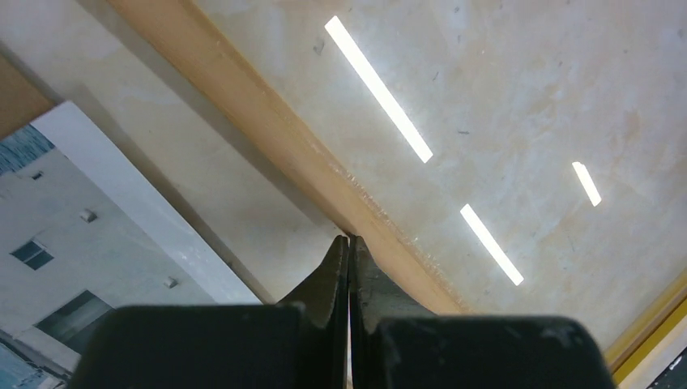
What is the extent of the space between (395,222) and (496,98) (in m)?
0.081

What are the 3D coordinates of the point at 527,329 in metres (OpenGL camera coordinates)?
(0.016, -0.012, -0.032)

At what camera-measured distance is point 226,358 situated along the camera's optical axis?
1.19 inches

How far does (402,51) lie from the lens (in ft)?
0.500

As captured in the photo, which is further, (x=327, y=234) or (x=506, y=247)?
(x=506, y=247)

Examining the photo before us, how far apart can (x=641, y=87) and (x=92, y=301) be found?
306 millimetres

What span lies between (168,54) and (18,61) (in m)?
0.044

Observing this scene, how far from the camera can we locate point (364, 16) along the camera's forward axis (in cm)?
14.3

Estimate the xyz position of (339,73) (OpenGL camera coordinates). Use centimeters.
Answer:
(-0.4, 5.1, -14.6)

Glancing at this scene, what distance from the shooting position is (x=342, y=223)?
15.4 centimetres

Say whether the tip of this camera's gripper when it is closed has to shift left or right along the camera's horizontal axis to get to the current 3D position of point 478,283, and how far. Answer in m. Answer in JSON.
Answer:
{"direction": "right", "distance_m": 0.079}

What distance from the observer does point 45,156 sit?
11.8 cm

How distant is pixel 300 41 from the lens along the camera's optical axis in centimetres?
13.7

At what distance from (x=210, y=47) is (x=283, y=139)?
40mm

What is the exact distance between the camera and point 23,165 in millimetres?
117

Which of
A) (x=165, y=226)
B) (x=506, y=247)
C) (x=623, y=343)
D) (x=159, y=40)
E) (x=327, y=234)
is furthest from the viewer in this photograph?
(x=623, y=343)

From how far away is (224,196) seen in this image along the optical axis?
0.145m

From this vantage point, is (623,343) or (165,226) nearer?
(165,226)

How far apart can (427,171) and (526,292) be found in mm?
125

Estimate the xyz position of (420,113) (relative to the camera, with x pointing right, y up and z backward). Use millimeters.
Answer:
(33, 38, -164)

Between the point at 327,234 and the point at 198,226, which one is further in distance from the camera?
the point at 327,234

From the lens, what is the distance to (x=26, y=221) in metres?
0.121

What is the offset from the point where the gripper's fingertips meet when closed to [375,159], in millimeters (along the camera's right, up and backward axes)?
(12, 36, -15)

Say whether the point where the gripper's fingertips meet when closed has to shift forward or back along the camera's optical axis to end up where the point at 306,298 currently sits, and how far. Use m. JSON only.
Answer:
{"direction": "back", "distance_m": 0.069}

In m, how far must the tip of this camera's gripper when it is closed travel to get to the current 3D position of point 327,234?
0.021

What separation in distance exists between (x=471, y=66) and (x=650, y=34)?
0.405 feet

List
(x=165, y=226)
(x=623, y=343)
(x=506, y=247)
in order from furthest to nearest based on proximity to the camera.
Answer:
(x=623, y=343)
(x=506, y=247)
(x=165, y=226)
